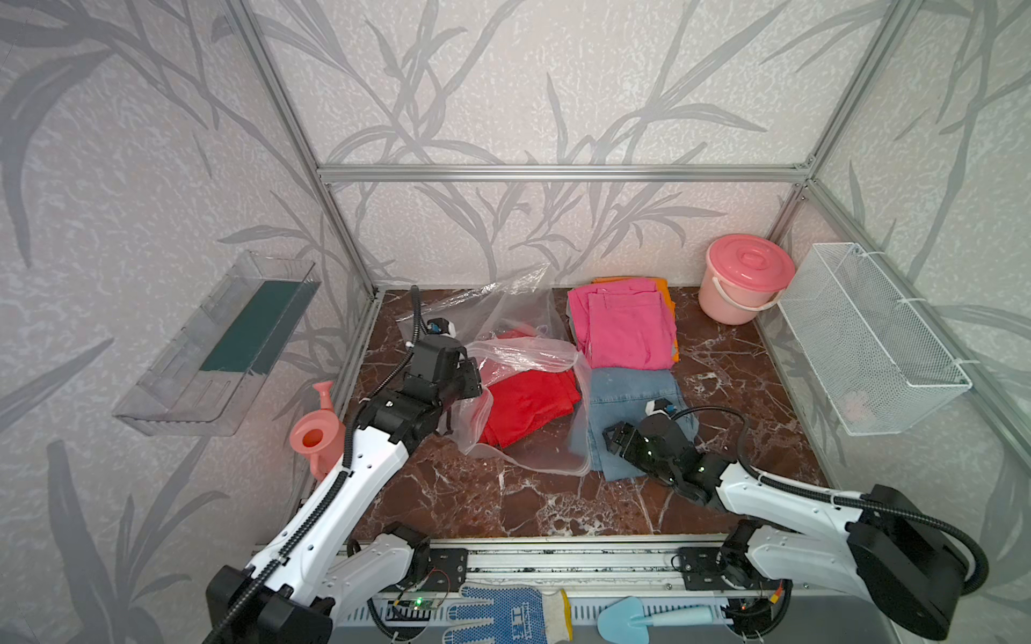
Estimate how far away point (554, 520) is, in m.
0.81
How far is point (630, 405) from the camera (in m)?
0.91
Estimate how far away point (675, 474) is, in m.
0.65
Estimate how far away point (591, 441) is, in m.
0.88
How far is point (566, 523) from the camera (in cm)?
80.6
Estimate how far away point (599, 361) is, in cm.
98.9
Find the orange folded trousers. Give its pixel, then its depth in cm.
(666, 296), 115.2 cm
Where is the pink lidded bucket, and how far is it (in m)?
(728, 294), 1.023 m
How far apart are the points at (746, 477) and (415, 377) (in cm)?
50.0
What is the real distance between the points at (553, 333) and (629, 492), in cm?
42.9
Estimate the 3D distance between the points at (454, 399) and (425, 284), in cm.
72.1
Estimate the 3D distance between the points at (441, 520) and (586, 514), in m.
0.30
